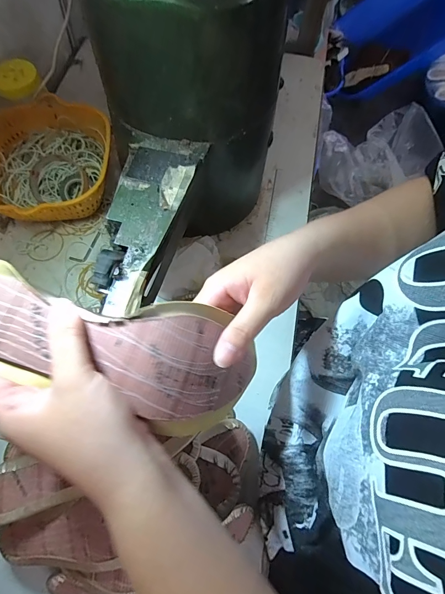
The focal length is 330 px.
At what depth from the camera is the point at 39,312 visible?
22.3 cm

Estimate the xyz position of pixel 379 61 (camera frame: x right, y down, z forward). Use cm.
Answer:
(70.3, -106.2, 148.7)

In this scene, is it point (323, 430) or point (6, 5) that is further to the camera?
point (6, 5)

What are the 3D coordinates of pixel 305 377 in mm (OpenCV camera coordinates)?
(81, 78, 330)

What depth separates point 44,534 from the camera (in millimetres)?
303

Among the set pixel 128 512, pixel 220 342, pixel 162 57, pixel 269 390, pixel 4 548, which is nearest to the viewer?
pixel 128 512

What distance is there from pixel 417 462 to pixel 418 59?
5.708ft

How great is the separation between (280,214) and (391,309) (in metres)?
0.35

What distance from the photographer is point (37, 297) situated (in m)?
0.23

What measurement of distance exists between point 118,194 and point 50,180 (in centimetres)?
22.7

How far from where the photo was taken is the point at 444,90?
4.618ft

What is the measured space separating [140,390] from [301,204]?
0.45m

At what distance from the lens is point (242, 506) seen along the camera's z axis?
0.38m

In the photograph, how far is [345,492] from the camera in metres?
0.22

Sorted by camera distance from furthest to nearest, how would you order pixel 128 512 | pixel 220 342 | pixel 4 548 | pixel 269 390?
pixel 269 390
pixel 4 548
pixel 220 342
pixel 128 512

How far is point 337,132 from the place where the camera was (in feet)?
4.59

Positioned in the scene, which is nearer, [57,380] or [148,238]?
[57,380]

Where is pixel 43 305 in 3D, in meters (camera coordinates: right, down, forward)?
(-0.126, 0.006, 0.225)

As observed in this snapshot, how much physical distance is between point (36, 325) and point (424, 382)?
0.25 meters

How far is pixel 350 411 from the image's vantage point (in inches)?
9.87

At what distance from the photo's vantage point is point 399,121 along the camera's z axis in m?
1.43

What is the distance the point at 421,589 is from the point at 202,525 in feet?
0.38

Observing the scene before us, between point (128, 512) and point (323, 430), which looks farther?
point (323, 430)
